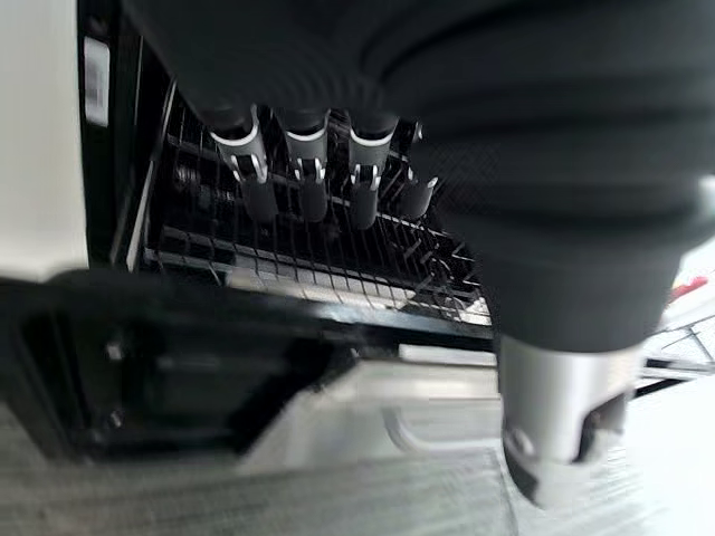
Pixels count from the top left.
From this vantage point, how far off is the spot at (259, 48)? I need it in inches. approximately 2.3 inches
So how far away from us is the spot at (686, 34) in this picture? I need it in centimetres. approximately 3.5 centimetres
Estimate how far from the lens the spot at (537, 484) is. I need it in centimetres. approximately 8.4 centimetres
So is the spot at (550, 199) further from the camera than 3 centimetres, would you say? yes
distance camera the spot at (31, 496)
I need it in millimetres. approximately 474 millimetres
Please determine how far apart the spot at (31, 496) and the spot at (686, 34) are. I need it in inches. approximately 28.7 inches
